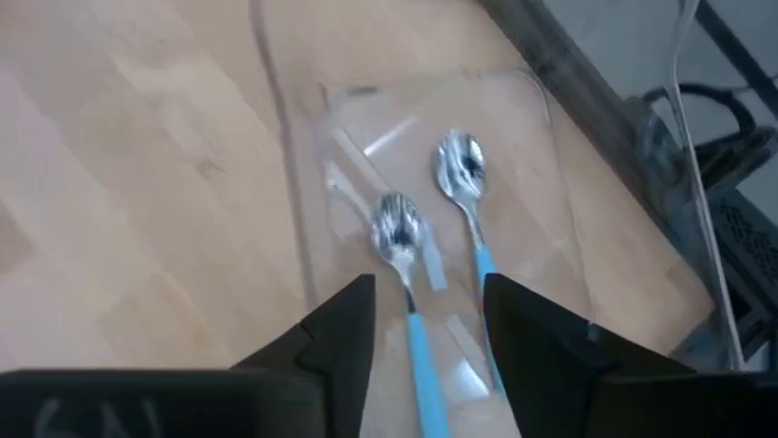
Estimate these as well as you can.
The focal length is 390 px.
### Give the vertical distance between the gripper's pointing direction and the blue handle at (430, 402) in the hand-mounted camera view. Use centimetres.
down 11.5

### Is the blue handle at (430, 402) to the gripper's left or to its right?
right

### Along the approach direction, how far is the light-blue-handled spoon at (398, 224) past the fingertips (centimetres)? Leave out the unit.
12.1

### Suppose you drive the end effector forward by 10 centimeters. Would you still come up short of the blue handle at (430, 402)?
No

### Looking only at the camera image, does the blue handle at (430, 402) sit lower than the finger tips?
Yes

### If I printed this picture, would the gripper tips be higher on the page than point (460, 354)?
Yes

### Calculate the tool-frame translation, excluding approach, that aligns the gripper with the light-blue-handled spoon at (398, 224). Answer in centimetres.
left 0.7, down 2.8

